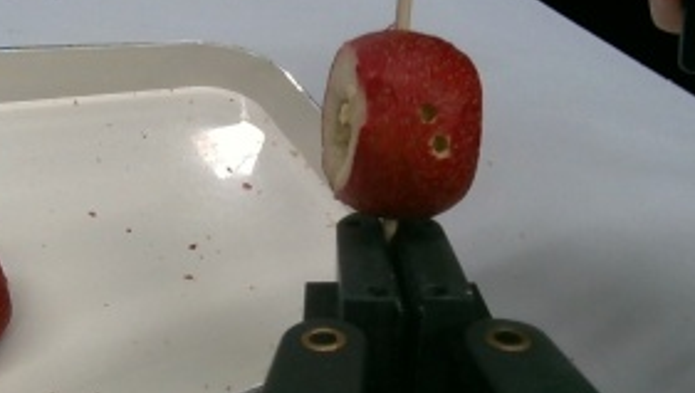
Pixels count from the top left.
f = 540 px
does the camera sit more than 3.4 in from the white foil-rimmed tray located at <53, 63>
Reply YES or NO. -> YES
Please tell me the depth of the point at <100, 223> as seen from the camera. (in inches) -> 6.1 in, roughly.
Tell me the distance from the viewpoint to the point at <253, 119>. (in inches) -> 8.6 in, roughly.
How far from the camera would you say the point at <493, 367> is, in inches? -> That's 2.3 in.
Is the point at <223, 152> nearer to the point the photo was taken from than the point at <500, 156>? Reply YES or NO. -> YES
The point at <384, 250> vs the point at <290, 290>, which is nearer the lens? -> The point at <384, 250>, I think.
